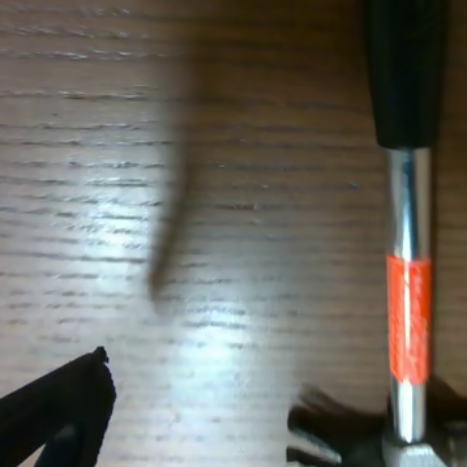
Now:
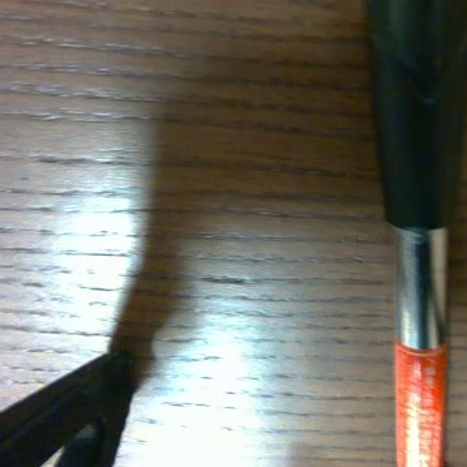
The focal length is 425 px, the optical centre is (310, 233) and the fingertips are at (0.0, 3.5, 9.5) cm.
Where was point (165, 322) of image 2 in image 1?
[183, 247]
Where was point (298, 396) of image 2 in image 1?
[302, 318]
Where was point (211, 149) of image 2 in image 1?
[225, 85]
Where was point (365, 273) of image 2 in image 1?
[362, 197]
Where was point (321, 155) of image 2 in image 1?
[321, 91]
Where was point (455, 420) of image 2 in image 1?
[443, 335]
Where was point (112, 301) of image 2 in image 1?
[136, 228]
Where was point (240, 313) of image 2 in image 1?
[250, 238]
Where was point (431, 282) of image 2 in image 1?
[417, 196]
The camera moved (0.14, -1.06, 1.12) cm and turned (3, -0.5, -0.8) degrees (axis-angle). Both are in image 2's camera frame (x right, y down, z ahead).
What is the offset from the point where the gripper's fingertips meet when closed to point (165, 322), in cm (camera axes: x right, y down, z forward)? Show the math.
Same point in image 1: (183, 247)
Lens distortion: small
Without the rotation = (183, 247) rotated by (-3, 0.5, 0.8) degrees = (186, 268)
Disparity in y = 268 - 322 = -54 px
Pixels from centre = 268 - 233 = 35 px
Depth = (focal length * move down - pixels from centre * move ahead) / disparity = (425 * (-1.06) - 35 * 1.12) / (-54) = (-450.5 - 39.2) / (-54) = -489.7 / (-54) = 9.1 cm
Right of the camera = (x - centre x) * depth / focal length = (165 - 310) * 9.1 / 425 = -3.1 cm
Down from the camera = (y - centre y) * depth / focal length = (322 - 233) * 9.1 / 425 = 1.9 cm
Offset = (right, down, depth) - fingertips = (-3.1, 1.9, 9.1) - (0.0, 3.5, 9.5) = (-3.1, -1.6, -0.4) cm
Would closing now pinch that exact spot? maybe
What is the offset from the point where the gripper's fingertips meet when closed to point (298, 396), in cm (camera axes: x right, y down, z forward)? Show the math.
Same point in image 1: (302, 318)
Lens distortion: small
Without the rotation = (302, 318) rotated by (-3, 0.5, 0.8) degrees = (304, 341)
Disparity in y = 341 - 396 = -55 px
Pixels from centre = 341 - 233 = 108 px
Depth = (focal length * move down - pixels from centre * move ahead) / disparity = (425 * (-1.06) - 108 * 1.12) / (-55) = (-450.5 - 120.96) / (-55) = -571.46 / (-55) = 10.4 cm
Right of the camera = (x - centre x) * depth / focal length = (298 - 310) * 10.4 / 425 = -0.3 cm
Down from the camera = (y - centre y) * depth / focal length = (396 - 233) * 10.4 / 425 = 4.0 cm
Offset = (right, down, depth) - fingertips = (-0.3, 4.0, 10.4) - (0.0, 3.5, 9.5) = (-0.3, 0.5, 0.9) cm
Would closing now pinch that exact spot? maybe
